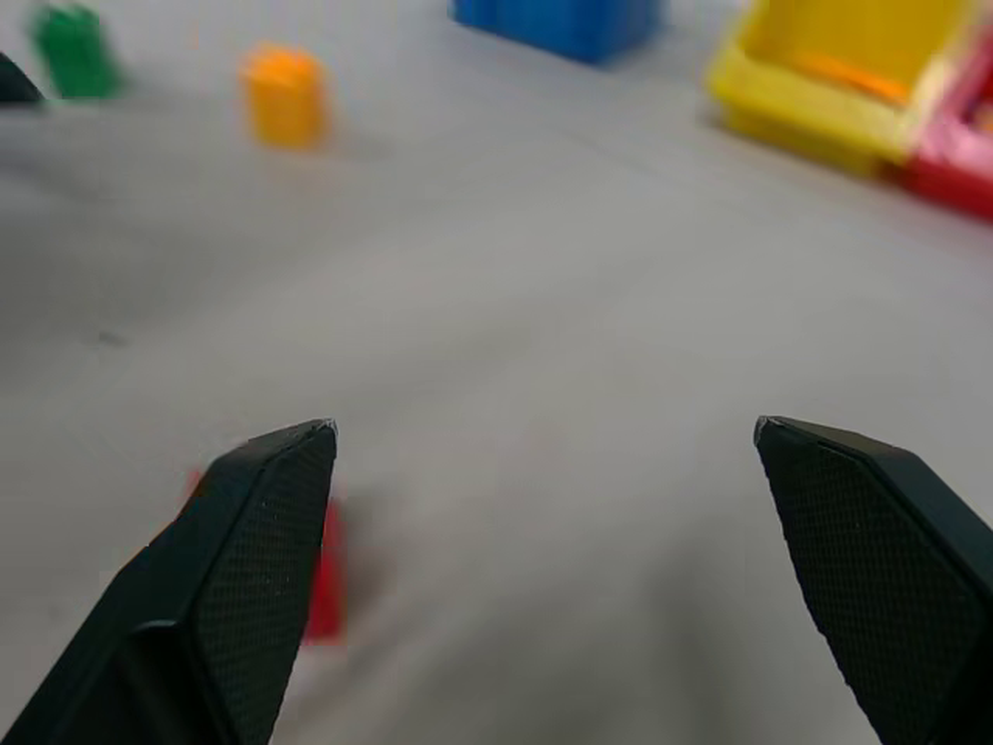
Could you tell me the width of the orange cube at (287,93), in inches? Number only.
1.7
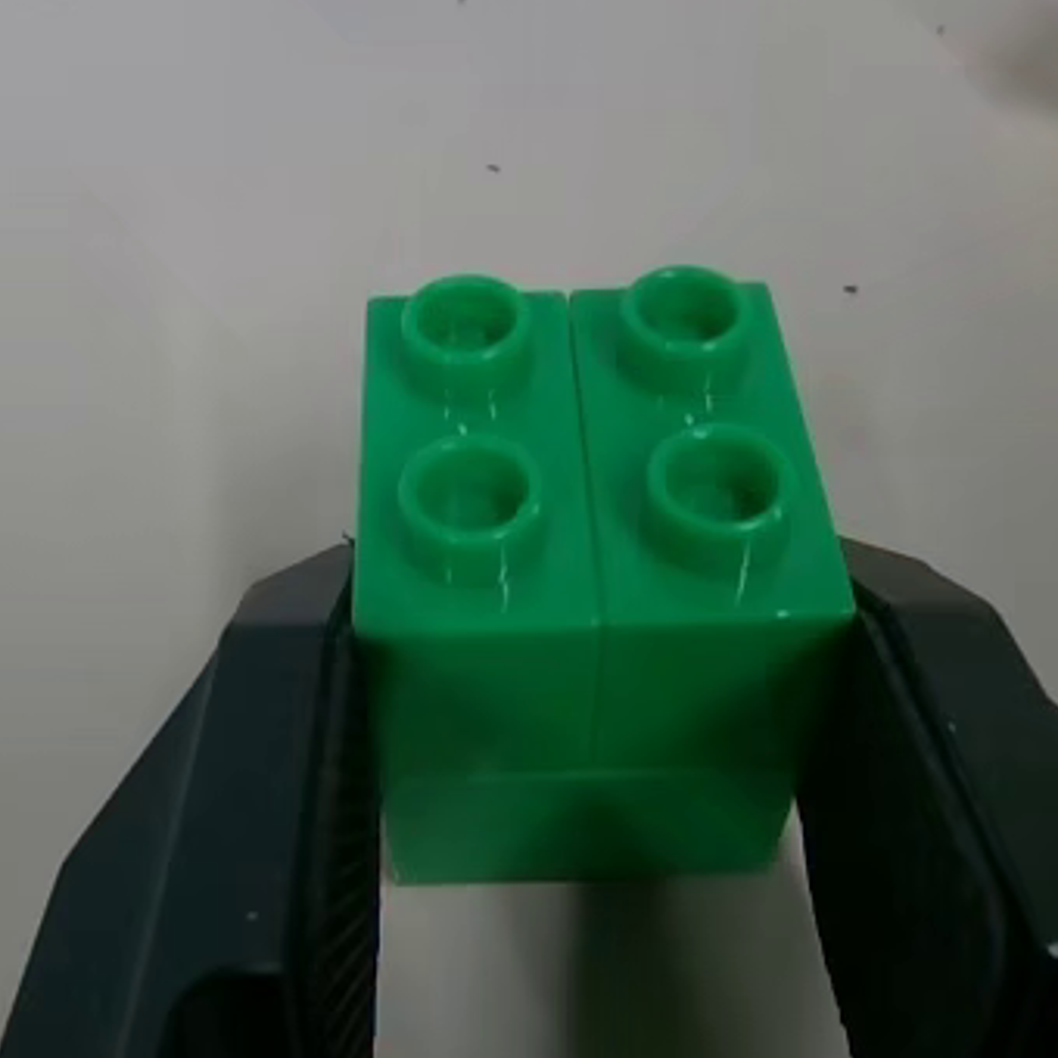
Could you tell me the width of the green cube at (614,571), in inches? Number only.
1.2
